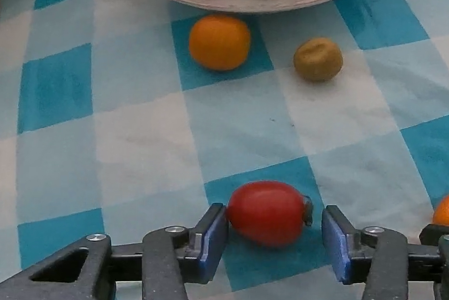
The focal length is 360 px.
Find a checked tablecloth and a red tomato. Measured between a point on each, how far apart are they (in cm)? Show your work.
Checked tablecloth: pixel (60, 142), depth: about 18.1 cm
Red tomato: pixel (267, 213), depth: about 14.0 cm
Difference across the image: about 12.3 cm
Depth difference = 18.1 - 14.0 = 4.1 cm
Straight-line distance = sqrt(difference across the image^2 + depth difference^2) = sqrt(12.3^2 + 4.1^2) = 13.0 cm
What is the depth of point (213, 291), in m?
0.15
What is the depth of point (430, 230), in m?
0.15
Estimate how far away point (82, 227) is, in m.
0.16
